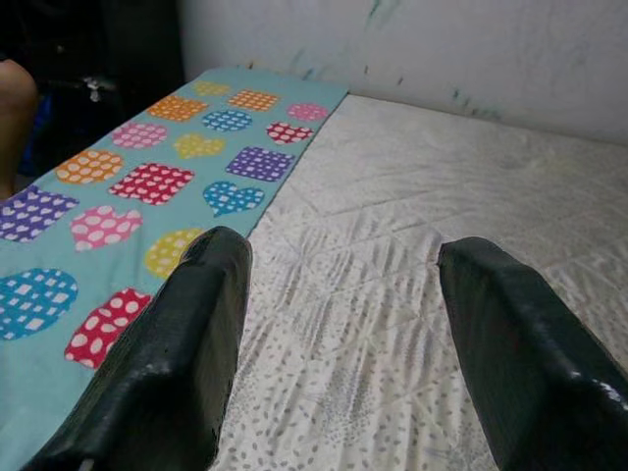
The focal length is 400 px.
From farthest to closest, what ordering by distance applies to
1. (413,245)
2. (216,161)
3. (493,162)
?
(493,162), (216,161), (413,245)

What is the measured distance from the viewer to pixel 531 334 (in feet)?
0.208

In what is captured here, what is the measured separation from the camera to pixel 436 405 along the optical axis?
0.516 metres

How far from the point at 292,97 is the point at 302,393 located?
991 millimetres

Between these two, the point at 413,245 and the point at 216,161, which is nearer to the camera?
the point at 413,245

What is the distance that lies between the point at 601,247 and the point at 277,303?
682 mm

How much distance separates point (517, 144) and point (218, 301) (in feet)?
4.277

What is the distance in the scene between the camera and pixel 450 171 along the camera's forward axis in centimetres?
101.2

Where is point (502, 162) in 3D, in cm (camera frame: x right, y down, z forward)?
(51.1, -18.9, 108.1)

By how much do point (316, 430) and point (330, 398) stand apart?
44 mm

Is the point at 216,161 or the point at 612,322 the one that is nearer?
the point at 612,322

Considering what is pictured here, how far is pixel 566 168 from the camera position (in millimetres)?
1088

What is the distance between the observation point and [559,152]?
1.164 m

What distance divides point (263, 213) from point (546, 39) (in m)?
1.006

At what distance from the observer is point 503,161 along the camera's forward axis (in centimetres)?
108.7

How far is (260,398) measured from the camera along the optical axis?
0.505 meters

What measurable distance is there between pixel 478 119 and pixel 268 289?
3.392ft

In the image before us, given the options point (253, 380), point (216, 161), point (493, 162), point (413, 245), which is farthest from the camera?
point (493, 162)

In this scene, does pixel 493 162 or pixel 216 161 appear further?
pixel 493 162

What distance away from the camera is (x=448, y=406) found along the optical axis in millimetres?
517

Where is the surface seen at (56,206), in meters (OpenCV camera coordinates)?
(-0.495, -0.050, 0.769)

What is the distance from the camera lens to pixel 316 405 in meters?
0.504

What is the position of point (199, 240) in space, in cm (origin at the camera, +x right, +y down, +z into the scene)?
(-2.5, 0.2, 8.9)
